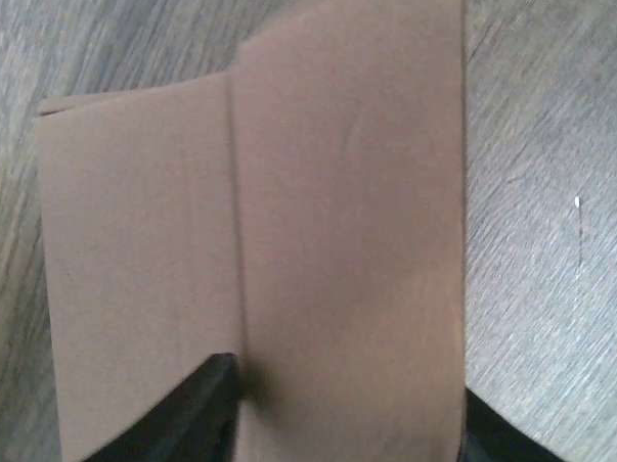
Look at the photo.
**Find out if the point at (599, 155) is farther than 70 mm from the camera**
Yes

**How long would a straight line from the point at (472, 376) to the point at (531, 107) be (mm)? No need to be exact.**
98

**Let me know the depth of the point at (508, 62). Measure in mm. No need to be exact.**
133

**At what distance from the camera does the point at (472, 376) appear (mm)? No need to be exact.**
147

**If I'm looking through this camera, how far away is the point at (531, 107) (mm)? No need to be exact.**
132

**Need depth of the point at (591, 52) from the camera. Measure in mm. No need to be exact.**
125

